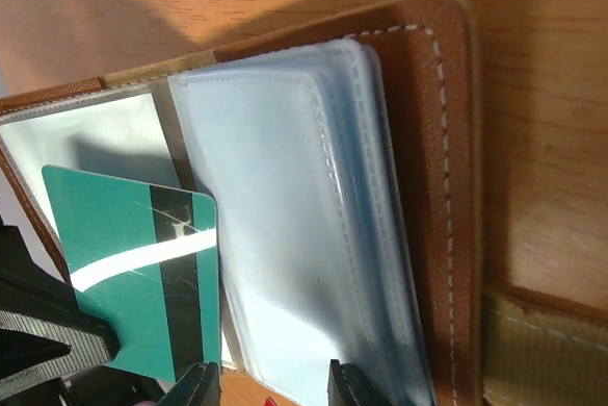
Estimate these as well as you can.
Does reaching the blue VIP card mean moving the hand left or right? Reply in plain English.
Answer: Relative to the end effector, the blue VIP card falls on the left.
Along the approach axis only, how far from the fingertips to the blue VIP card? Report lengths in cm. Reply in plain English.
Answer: For the fingertips to be even with the blue VIP card, the arm must advance 3.7 centimeters.
